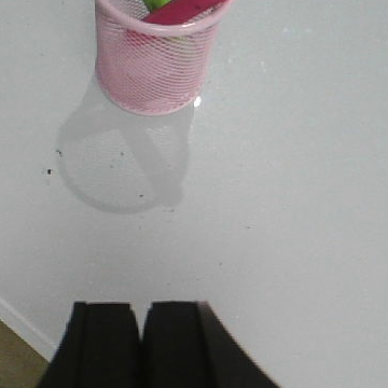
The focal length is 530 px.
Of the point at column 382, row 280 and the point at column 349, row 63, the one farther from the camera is the point at column 349, row 63.
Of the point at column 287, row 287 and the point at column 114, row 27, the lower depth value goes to the point at column 114, row 27.
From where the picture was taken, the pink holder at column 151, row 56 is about 0.323m away.
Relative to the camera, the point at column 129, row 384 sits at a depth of 0.087m.
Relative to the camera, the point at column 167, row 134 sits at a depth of 0.383m.
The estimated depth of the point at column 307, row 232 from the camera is 0.374m.
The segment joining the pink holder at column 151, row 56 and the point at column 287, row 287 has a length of 0.171m.
